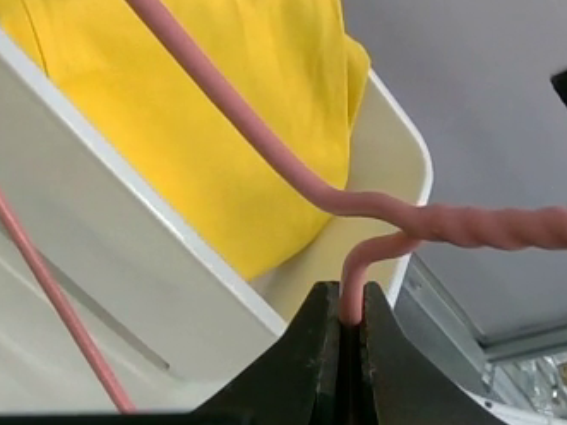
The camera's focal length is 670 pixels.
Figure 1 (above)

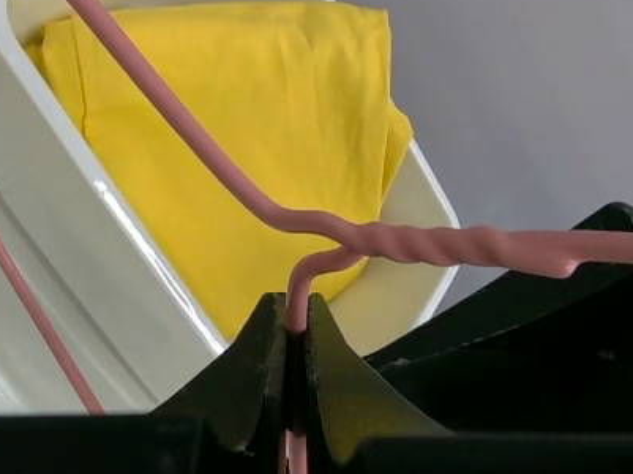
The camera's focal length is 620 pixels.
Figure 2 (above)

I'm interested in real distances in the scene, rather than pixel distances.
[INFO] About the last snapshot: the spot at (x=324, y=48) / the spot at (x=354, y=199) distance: 12.6 centimetres
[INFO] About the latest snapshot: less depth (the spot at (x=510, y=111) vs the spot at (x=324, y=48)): The spot at (x=324, y=48)
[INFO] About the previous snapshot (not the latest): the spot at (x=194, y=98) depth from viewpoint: 50.4 centimetres
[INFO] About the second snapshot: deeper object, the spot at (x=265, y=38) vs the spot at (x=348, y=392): The spot at (x=265, y=38)
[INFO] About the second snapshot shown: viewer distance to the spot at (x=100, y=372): 46.3 centimetres
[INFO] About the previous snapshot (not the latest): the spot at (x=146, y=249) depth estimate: 40.2 centimetres
